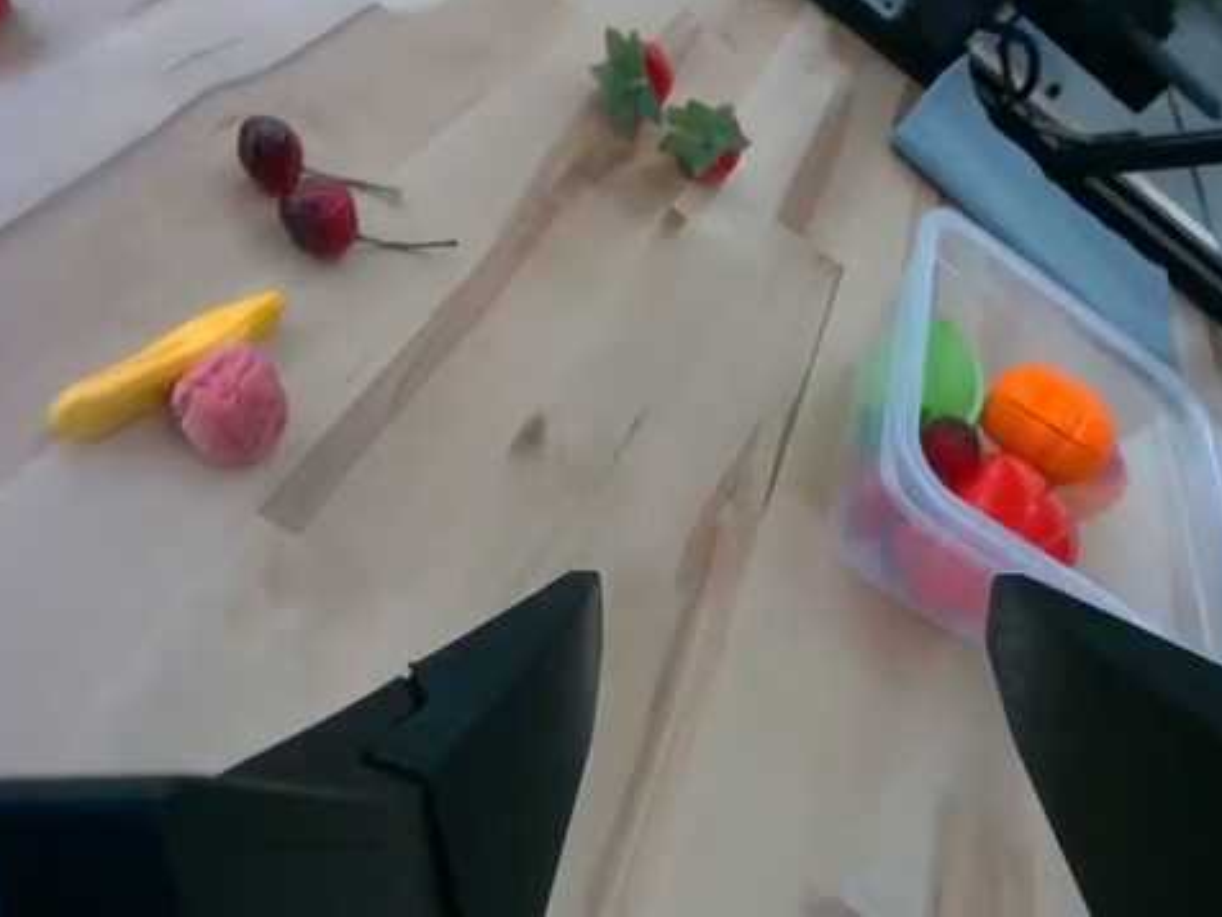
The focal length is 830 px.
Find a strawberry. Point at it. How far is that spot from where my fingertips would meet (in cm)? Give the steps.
Where the fingertips would meet: at (800, 609), depth ~ 11.0 cm
Strawberry: at (702, 142), depth ~ 37.2 cm
Ahead = object depth - fingertip depth = 37.2 - 11.0 = 26.2 cm
Right of the fingertips ~ -1.9 cm
Down from the fingertips ~ -16.3 cm
Total distance = sqrt(ahead**2 + right**2 + down**2) = sqrt(26.2**2 + (-1.9)**2 + (-16.3)**2) = 30.9 cm
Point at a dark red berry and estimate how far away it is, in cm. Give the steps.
Pixel: (268, 142)
Edges: (246, 172), (294, 133)
Span in the image = sqrt((294 - 246)**2 + (172 - 133)**2) = 62 px
Real span ~ 1.9 cm
Depth = focal length * real span / span in the image = 830 * 1.9 / 62 = 25.4 cm
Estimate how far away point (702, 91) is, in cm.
43.9
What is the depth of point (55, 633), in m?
0.175
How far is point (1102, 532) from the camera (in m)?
0.403
